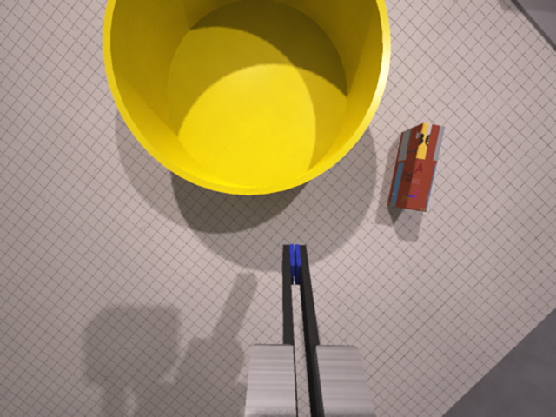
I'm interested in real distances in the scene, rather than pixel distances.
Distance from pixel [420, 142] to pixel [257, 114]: 5 inches
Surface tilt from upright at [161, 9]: 0 degrees
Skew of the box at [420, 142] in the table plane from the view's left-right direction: 81 degrees
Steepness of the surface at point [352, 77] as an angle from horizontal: 90 degrees
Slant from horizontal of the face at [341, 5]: 90 degrees
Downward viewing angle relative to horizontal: 85 degrees
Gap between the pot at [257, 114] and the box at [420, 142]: 2 inches
